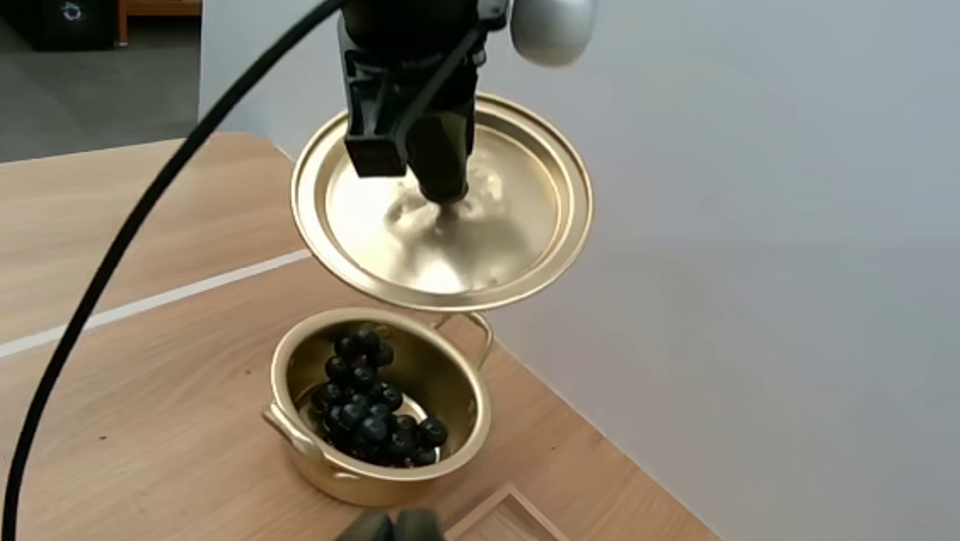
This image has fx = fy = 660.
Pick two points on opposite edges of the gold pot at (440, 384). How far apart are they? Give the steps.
Real span ≈ 15.8 cm
Edges: (274, 401), (490, 414)
Apparent span = sqrt((490 - 274)^2 + (414 - 401)^2) = 216 px
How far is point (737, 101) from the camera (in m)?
0.458
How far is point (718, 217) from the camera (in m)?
0.496
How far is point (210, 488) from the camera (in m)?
0.460
